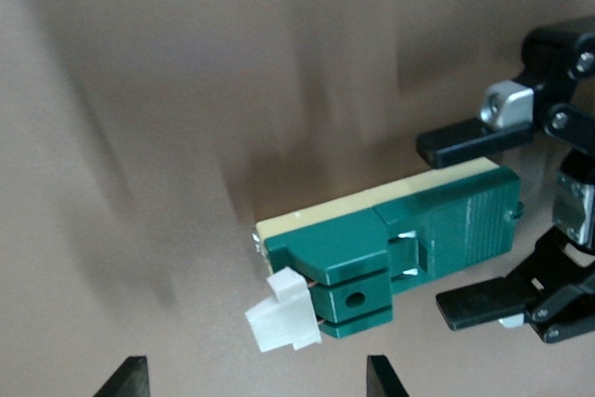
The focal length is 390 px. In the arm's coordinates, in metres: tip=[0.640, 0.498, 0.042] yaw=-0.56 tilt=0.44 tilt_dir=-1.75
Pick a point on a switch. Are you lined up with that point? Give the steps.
Switch: at (401, 249)
Spot straight below the gripper: (244, 292)
Gap right in the image ≈ 0.070 m
Gap up in the image ≈ 0.037 m
Image right, in the arm's axes = (cos(yaw), sin(yaw)) = (cos(-0.56), sin(-0.56)) = (0.847, -0.531)
Image up, in the arm's axes = (-sin(yaw), cos(yaw)) = (0.531, 0.847)
Move = gap right * image right + gap up * image up = 0.070 * (0.847, -0.531) + 0.037 * (0.531, 0.847) = (0.079, -0.006) m
Target = tip + move = (0.640, 0.498) + (0.079, -0.006) = (0.719, 0.492) m
Distance to move = sqrt(0.079^2 + (-0.006)^2) = 0.079 m
Lined up (within 0.02 m)? 0.079 >= 0.02, so no
